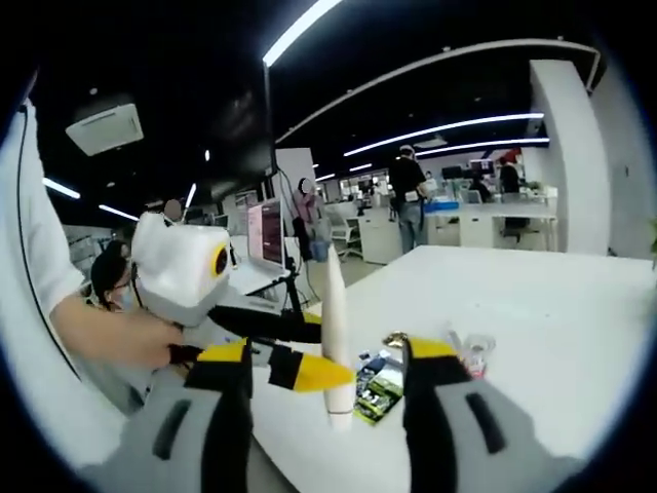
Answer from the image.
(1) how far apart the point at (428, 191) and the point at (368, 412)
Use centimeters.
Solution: 238.5
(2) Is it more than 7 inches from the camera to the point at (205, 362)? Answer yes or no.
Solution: No.
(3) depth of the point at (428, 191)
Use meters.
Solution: 2.200
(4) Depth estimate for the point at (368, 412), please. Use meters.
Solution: 0.272
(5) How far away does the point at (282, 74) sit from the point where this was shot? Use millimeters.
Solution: 2016
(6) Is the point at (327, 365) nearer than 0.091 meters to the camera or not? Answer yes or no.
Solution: No.
